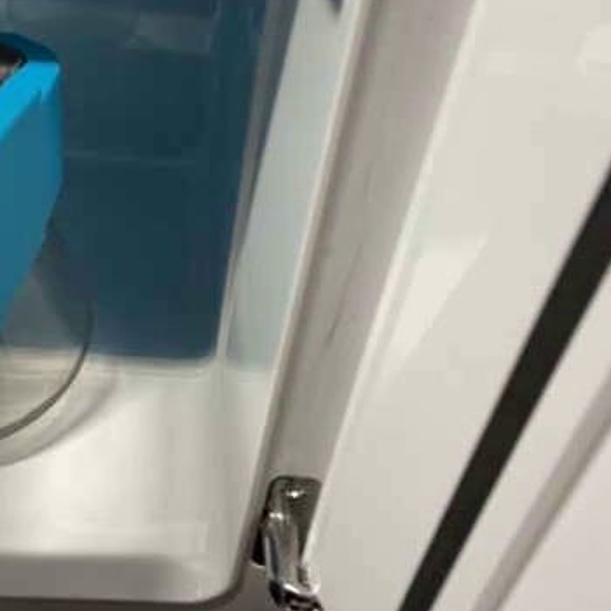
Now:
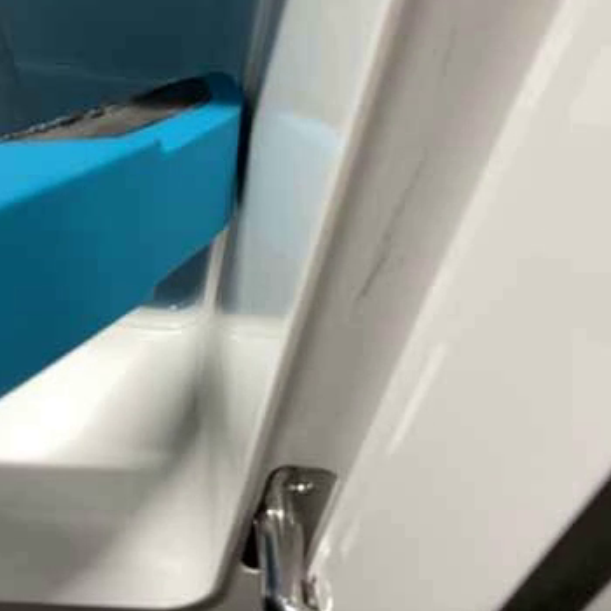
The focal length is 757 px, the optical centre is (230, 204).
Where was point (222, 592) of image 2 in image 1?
[238, 585]
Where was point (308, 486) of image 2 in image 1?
[300, 492]
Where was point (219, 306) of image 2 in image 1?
[227, 360]
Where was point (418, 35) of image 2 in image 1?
[346, 170]
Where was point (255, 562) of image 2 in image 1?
[262, 558]
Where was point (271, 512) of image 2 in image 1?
[273, 515]
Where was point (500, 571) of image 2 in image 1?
[422, 532]
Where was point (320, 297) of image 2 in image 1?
[298, 345]
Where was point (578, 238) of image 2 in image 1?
[446, 302]
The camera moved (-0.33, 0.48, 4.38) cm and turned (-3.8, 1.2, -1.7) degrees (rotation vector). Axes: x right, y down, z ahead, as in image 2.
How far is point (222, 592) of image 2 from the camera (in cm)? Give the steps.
Match in image 1: (238, 585)
Lens distortion: small
With the camera's turn undone = (238, 585) rotated by (3.8, -1.2, 1.7) degrees = (212, 524)
Shift in y = 524 - 592 = -68 px
Pixels from centre = 524 - 204 = 320 px
Depth = (focal length * move down - pixels from centre * move ahead) / shift = (757 * 0.48 - 320 * 4.38) / (-68) = (363.36 - 1401.6) / (-68) = -1038.24 / (-68) = 15.3 cm
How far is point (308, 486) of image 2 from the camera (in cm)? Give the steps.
Match in image 1: (300, 492)
Lens distortion: small
With the camera's turn undone = (300, 492) rotated by (3.8, -1.2, 1.7) degrees = (275, 437)
Shift in y = 437 - 486 = -49 px
Pixels from centre = 437 - 204 = 233 px
Depth = (focal length * move down - pixels from centre * move ahead) / shift = (757 * 0.48 - 233 * 4.38) / (-49) = (363.36 - 1020.54) / (-49) = -657.18 / (-49) = 13.4 cm
